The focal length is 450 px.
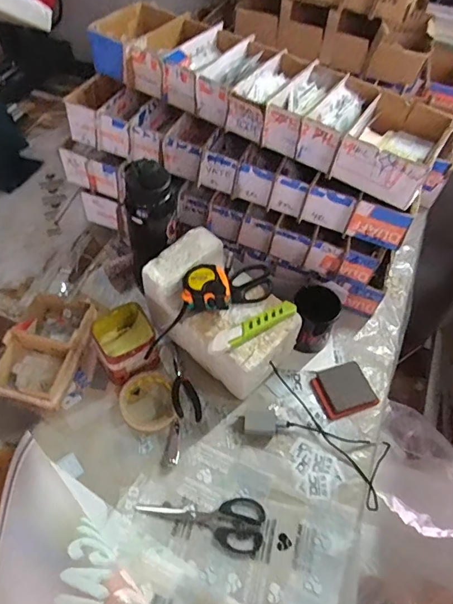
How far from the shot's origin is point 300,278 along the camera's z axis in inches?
32.71

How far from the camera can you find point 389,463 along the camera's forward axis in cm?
97.2

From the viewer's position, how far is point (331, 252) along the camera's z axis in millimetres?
746

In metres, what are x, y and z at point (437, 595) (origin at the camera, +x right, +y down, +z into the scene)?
(0.376, 0.522, 0.786)

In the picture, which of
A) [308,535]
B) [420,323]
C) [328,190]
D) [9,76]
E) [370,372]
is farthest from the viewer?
[420,323]

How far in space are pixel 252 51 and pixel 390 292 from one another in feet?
1.70

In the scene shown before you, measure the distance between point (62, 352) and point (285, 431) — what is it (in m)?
0.38

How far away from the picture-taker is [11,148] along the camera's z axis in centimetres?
108.4

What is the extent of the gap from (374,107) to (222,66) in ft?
0.87

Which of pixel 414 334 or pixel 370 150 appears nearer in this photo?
pixel 370 150

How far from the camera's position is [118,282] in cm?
85.3

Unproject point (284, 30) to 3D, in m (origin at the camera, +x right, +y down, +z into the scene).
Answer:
(0.115, -0.543, 0.904)

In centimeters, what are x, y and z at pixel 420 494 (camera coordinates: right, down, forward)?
(41.1, 40.7, 93.7)

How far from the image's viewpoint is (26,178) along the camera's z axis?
107.6 centimetres

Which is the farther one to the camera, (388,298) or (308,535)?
(388,298)

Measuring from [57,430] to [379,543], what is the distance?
635mm

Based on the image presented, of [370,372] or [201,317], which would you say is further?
[370,372]

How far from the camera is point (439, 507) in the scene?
0.92 m

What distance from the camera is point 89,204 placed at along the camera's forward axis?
911mm

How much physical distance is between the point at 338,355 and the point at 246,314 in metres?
0.21

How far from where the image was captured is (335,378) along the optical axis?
0.78m

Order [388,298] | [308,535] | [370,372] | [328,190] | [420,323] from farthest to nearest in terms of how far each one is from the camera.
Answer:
[420,323], [388,298], [370,372], [328,190], [308,535]

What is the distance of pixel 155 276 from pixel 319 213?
287 mm
